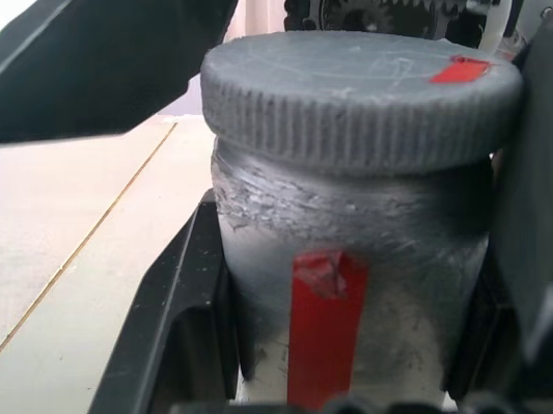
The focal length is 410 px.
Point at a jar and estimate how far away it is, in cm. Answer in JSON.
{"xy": [356, 258], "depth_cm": 5.4}
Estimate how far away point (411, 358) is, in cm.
6.2
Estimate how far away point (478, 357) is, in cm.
6.2
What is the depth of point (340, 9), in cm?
9.7
